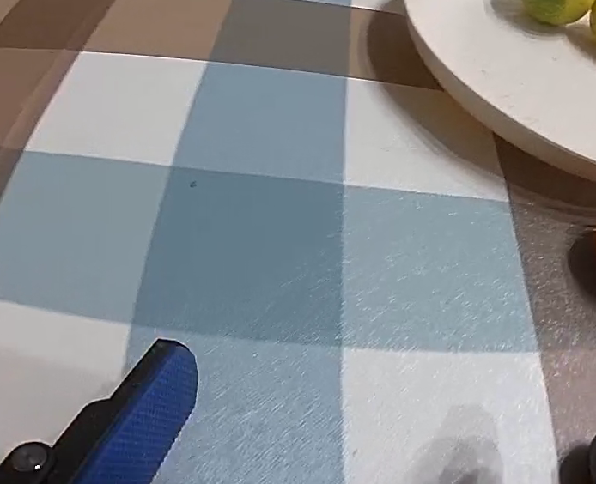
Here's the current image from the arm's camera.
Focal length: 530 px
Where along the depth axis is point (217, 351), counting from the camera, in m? The depth of point (217, 351) is 0.160 meters.
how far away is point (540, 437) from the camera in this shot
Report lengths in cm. The range from the camera to point (540, 437) is 14.7 centimeters.
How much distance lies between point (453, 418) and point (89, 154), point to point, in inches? The actual distance between point (453, 418) and point (89, 154) is close to 6.5 inches.
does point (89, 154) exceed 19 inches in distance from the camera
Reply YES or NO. NO
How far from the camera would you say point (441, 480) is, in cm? Point (441, 480) sits 14.0 centimeters from the camera.
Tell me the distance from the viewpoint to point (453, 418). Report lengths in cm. Point (453, 418) is at a depth of 15.1 centimeters.
